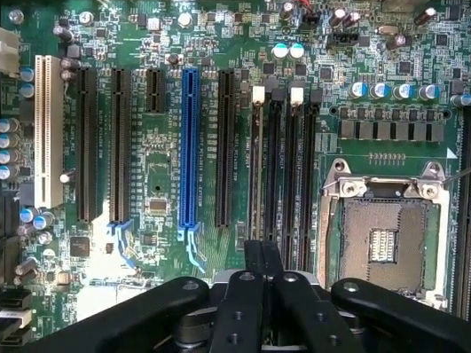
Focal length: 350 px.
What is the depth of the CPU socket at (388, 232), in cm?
21.2
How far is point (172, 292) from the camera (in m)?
0.096
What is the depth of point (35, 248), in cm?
21.1
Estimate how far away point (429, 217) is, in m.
0.206
